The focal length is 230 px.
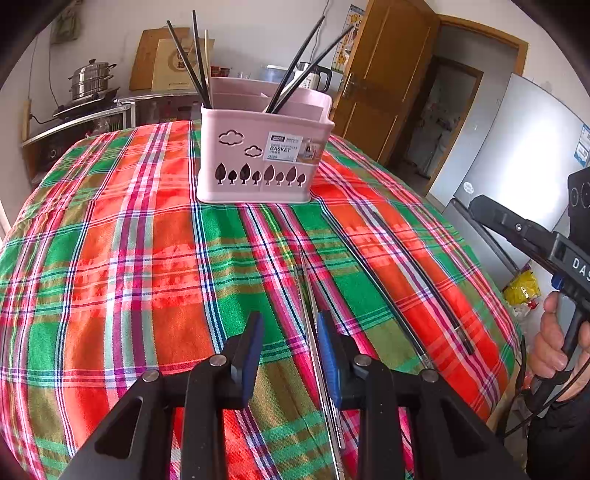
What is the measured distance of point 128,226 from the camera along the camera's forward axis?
18.6 centimetres

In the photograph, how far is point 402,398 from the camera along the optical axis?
6.0cm

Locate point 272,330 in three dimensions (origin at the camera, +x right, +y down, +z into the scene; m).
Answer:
(-0.015, 0.053, 0.161)

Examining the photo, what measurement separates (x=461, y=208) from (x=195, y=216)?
3.582 feet

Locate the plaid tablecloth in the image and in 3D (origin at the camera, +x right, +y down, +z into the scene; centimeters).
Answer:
[122, 258], at (-15.2, 0.0, 16.1)

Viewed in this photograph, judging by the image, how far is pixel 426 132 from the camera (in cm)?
284.6

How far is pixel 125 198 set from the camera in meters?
0.21

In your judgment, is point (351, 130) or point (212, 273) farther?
point (351, 130)

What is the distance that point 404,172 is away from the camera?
302.5cm

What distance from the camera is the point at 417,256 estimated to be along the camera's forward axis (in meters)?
0.28

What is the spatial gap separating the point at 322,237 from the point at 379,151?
70.92 inches

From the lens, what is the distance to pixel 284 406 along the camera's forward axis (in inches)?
4.89

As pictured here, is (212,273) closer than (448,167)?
Yes

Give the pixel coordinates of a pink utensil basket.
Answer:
(257, 155)

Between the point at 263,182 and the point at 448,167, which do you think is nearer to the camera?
the point at 263,182

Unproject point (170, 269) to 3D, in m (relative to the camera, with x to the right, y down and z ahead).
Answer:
(-0.102, 0.009, 0.172)

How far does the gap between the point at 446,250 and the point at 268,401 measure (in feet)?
1.12

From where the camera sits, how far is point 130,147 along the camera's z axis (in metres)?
0.31

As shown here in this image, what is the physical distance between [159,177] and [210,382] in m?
0.29
